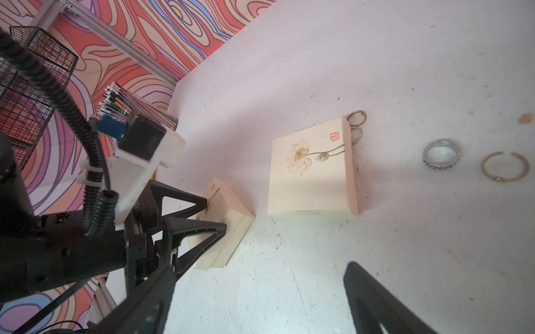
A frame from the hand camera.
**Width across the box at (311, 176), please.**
About 9.1 centimetres.

